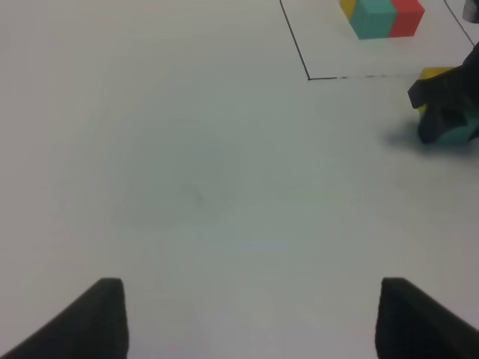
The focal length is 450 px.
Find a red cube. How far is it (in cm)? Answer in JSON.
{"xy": [400, 29], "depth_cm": 58.3}
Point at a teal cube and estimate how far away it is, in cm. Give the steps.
Position in the image: (373, 19)
Endpoints: (351, 19), (394, 19)
Size in the image = 394 - 351 = 43 px
True size ~ 5.5 cm
Depth = focal length * true size / size in the image = 450 * 5.5 / 43 = 57.6 cm
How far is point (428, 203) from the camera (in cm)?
43.5
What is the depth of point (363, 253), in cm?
39.5
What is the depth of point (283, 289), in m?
0.37
